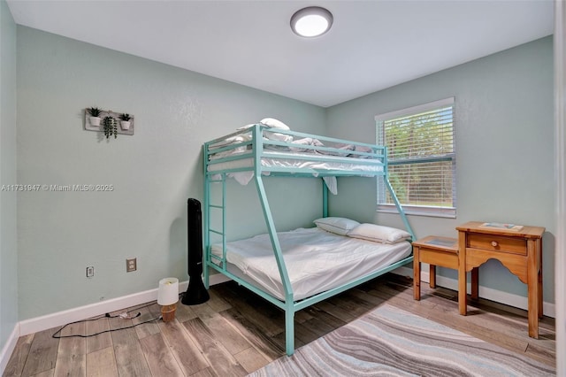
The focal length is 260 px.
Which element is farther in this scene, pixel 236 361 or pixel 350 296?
pixel 350 296

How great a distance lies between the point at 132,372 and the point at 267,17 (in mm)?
2489

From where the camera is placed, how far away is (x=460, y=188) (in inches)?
104

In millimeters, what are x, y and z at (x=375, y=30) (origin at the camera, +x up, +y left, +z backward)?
(1245, -729, -2055)

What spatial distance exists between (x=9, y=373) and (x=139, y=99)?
2.13 m

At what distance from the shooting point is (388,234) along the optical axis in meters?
2.72

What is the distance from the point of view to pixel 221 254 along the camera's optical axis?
2.55m

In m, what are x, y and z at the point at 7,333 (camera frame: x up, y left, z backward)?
(-0.94, 1.79, -1.69)

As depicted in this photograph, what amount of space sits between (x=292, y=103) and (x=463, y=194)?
91.3 inches

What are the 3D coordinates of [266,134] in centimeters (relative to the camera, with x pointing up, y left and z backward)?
(44, 13, -209)

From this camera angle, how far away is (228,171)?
2295 mm

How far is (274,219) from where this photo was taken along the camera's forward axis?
3438 millimetres

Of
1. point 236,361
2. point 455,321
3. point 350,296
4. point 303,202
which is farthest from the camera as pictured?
point 303,202

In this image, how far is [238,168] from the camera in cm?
215

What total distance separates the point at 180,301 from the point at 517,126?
345cm

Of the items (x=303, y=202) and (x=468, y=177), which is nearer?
(x=468, y=177)

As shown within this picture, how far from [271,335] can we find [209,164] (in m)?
1.69

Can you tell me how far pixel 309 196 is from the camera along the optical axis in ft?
12.5

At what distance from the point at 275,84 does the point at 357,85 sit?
3.24ft

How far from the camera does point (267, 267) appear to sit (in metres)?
1.98

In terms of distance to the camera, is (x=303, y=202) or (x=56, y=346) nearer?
(x=56, y=346)

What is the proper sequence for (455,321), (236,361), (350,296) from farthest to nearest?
(350,296), (455,321), (236,361)

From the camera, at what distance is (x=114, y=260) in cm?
229
